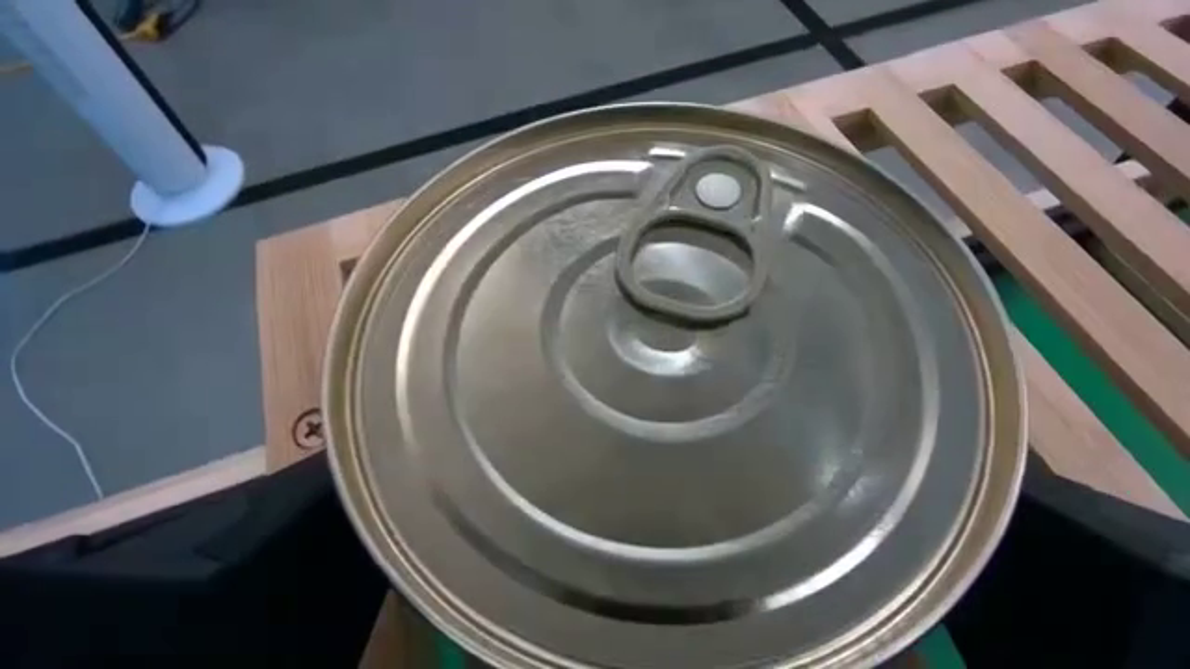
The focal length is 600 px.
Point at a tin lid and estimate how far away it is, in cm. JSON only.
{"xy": [679, 380], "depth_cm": 7.9}
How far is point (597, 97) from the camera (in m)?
1.742
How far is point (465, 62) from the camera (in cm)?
187.8
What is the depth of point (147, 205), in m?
1.588
